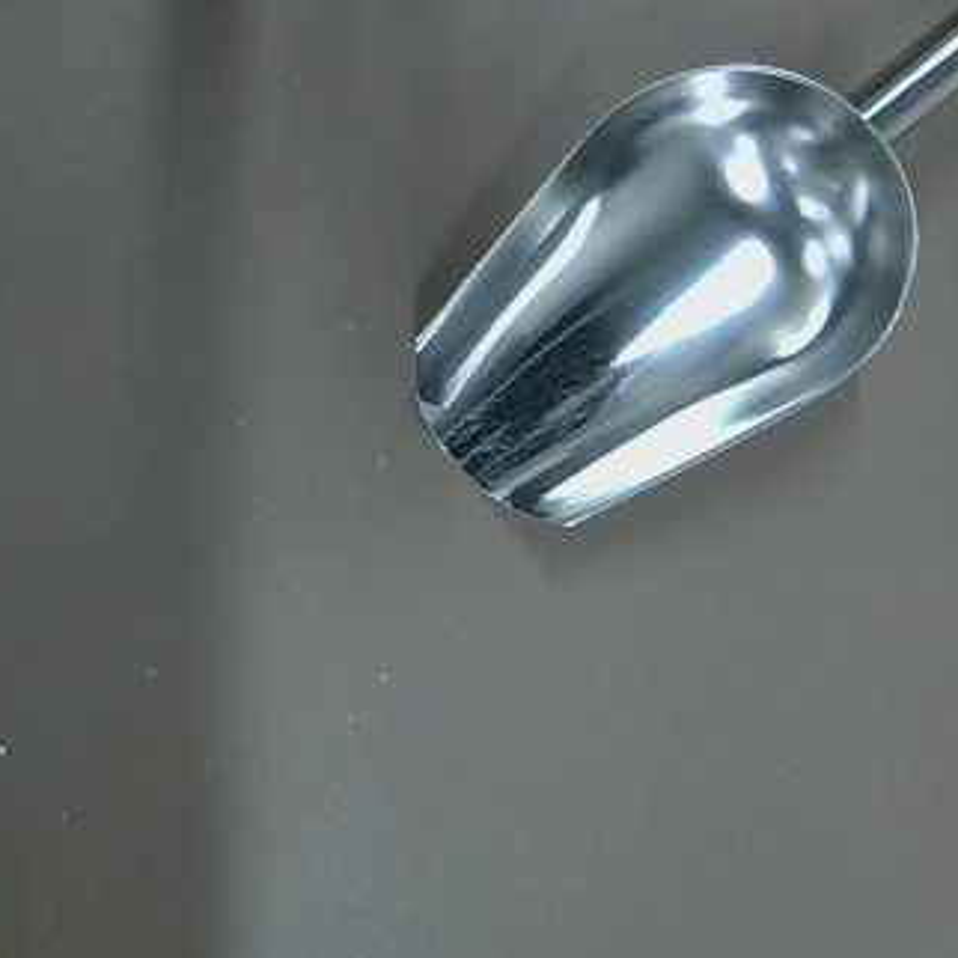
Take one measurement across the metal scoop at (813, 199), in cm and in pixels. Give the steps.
Real span ≈ 8.4 cm
Endpoints: (735, 63), (889, 331)
Span in pixels = √((889 - 735)² + (331 - 63)²) = 309 px
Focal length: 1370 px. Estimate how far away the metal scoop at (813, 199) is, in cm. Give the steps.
Depth = focal length × real span / span in pixels = 1370 × 8.4 / 309 = 37.2 cm
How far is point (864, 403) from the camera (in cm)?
40.9
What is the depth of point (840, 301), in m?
0.381
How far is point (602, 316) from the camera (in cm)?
39.4
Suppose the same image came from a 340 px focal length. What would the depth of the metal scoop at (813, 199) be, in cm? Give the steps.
Depth = focal length × real span / span in pixels = 340 × 8.4 / 309 = 9.2 cm
